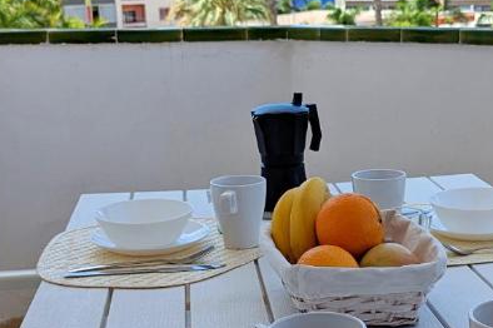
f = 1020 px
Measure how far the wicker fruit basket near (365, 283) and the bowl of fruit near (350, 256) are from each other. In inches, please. My estimate is 2.5 in.
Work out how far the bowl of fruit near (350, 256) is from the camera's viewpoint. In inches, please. The depth is 44.8 in.
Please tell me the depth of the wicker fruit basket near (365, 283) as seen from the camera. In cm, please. 108.3 cm, roughly.
